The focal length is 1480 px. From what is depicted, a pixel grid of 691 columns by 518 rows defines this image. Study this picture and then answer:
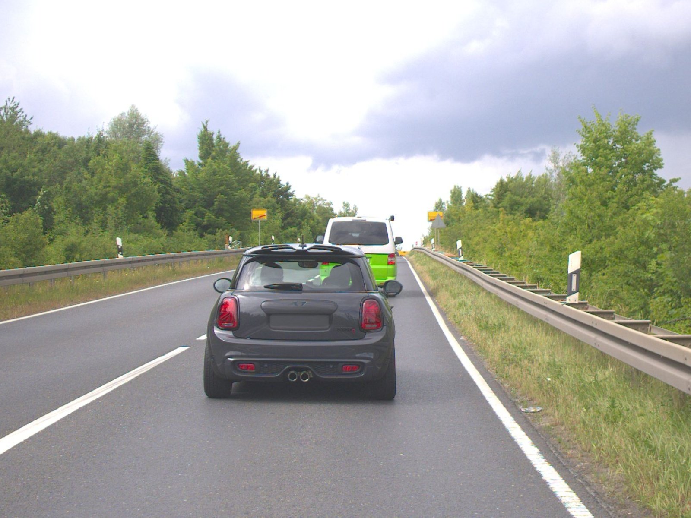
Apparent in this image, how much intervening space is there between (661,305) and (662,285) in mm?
1707

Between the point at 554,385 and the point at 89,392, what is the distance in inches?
170

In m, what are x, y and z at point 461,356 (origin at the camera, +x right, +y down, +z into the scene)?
(1.48, 1.23, 18.81)

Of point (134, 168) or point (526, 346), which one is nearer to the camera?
point (526, 346)

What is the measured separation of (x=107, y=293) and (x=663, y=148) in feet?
42.3

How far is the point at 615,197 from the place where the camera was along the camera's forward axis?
30.7 metres

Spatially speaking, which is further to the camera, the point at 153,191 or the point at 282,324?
the point at 153,191

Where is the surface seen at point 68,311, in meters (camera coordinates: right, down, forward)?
(-5.20, 0.98, 27.72)

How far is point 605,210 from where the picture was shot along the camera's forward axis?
1179 inches

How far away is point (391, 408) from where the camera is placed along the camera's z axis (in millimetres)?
12990

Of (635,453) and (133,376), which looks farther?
(133,376)

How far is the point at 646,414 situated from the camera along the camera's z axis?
11565mm

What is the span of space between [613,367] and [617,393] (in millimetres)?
1967

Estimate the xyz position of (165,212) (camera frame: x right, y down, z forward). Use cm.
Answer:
(-815, -209, 6694)

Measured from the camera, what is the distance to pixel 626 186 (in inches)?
1211

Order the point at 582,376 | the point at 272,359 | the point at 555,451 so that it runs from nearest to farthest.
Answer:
the point at 555,451
the point at 272,359
the point at 582,376

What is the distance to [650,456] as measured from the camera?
9.49m

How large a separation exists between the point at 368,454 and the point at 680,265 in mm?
9892

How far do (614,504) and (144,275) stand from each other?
34.1m

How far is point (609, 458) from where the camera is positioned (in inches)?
403

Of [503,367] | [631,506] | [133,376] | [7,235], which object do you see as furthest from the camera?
[7,235]

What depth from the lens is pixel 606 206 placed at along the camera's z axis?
30.1 metres

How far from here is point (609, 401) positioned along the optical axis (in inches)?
480
